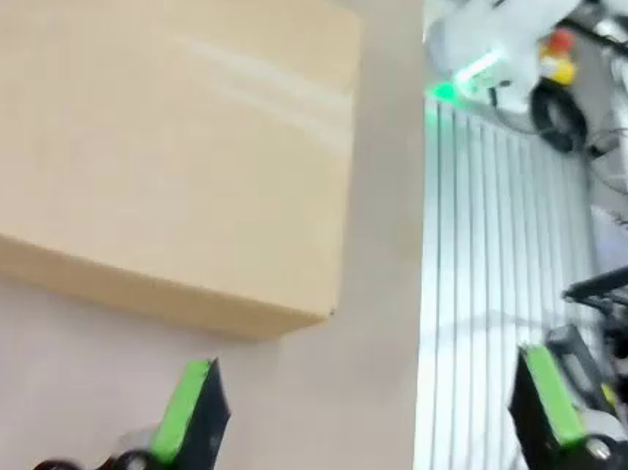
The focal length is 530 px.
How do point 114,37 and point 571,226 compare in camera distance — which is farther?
point 571,226

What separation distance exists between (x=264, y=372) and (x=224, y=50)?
0.231 m

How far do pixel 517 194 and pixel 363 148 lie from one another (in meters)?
0.407

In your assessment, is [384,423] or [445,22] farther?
[445,22]

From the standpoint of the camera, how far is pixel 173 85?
308mm

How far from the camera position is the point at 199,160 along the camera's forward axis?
11.92 inches

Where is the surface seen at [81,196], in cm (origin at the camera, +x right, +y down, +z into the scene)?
(-12.4, -1.9, 26.4)

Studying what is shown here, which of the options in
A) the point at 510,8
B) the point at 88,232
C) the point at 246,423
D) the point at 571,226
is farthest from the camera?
the point at 571,226

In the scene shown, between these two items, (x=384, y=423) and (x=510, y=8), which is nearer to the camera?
(x=384, y=423)

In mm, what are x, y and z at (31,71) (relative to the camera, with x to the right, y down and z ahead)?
(-164, -93, 268)

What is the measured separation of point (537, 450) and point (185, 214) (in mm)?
226

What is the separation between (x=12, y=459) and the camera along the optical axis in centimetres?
28.6

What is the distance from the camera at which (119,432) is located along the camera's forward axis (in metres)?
0.325

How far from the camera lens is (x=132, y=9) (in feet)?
1.019

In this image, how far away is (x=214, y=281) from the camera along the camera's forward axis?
28.6 cm

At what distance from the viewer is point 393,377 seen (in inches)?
17.08

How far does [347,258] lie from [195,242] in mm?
187

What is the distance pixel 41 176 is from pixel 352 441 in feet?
0.973

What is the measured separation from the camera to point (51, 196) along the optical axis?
10.11 inches

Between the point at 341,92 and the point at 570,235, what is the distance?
623 mm

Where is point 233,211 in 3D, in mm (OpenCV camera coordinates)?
(-46, -13, 303)

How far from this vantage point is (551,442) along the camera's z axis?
9.9cm

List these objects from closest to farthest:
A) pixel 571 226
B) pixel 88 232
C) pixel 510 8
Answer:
pixel 88 232 < pixel 510 8 < pixel 571 226
